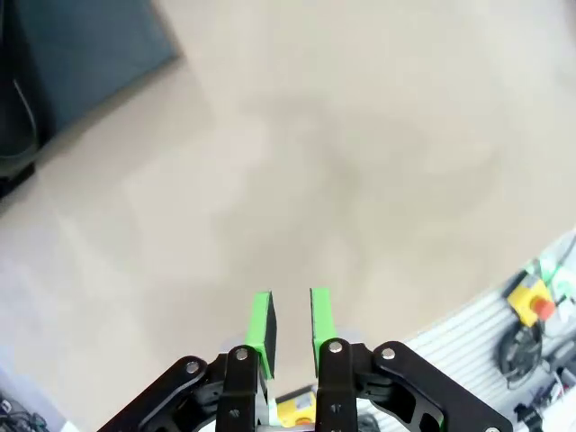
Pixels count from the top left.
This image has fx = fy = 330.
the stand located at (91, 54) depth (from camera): 0.22 meters
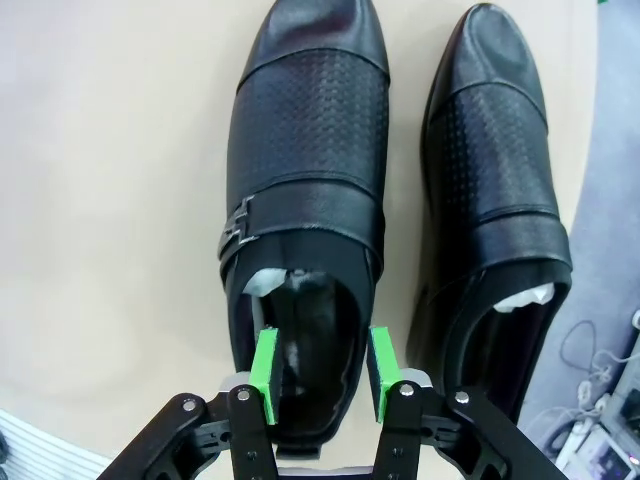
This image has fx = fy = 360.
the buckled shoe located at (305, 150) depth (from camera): 0.15 meters
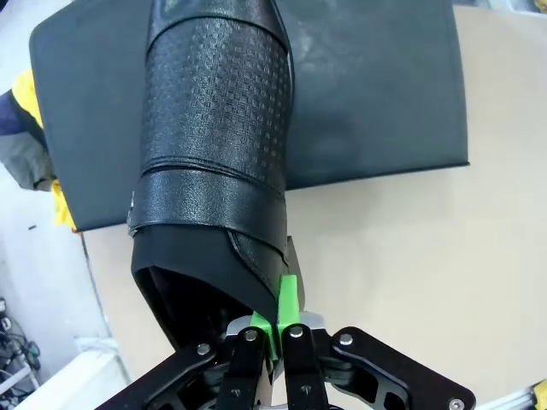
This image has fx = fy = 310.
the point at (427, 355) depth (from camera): 0.35 meters
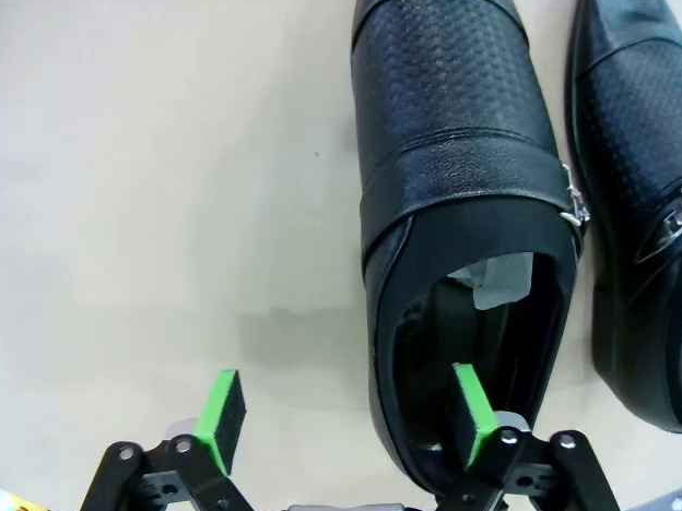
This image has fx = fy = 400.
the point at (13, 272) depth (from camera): 0.20 meters
